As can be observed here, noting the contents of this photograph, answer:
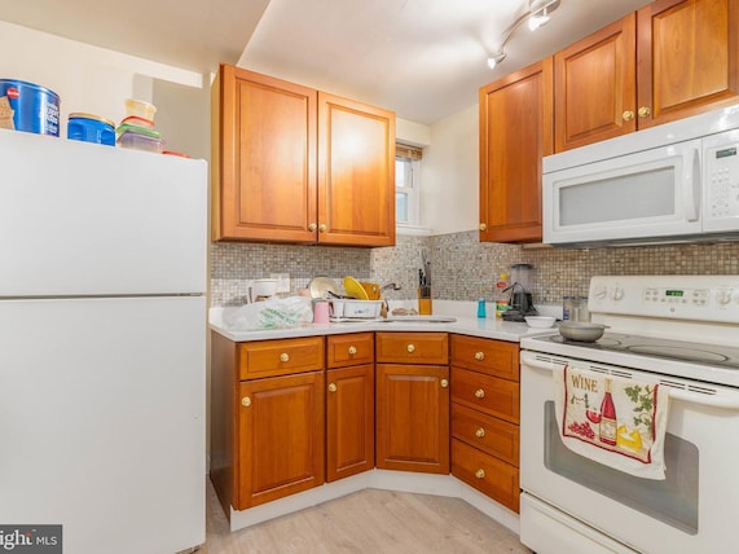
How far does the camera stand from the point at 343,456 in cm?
203

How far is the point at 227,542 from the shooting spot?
1.75 m

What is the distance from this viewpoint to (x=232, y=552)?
1.69 meters

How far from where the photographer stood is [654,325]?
5.49 feet

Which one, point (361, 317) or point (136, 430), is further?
point (361, 317)

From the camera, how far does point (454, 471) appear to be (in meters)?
2.03

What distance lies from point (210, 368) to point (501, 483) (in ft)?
5.40

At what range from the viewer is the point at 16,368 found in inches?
53.4

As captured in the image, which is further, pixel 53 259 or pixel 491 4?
pixel 491 4

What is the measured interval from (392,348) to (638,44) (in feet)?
5.69

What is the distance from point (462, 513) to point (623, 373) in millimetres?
1104

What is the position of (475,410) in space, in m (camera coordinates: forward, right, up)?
(1.93, 0.52, -0.65)

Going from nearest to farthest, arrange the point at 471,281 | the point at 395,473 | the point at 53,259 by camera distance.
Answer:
the point at 53,259, the point at 395,473, the point at 471,281

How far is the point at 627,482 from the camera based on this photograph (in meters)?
1.31

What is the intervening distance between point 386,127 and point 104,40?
1549mm

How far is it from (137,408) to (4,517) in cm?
46

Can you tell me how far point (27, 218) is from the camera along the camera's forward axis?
1365mm

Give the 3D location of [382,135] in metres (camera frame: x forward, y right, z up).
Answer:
(2.59, 0.09, 0.92)

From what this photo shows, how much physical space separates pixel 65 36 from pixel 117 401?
1.82 m

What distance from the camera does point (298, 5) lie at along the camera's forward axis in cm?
177

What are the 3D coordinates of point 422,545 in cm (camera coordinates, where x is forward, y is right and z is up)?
(169, 23, -114)

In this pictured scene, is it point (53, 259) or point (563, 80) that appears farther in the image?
point (563, 80)

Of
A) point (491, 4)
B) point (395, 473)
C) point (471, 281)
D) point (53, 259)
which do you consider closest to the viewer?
point (53, 259)
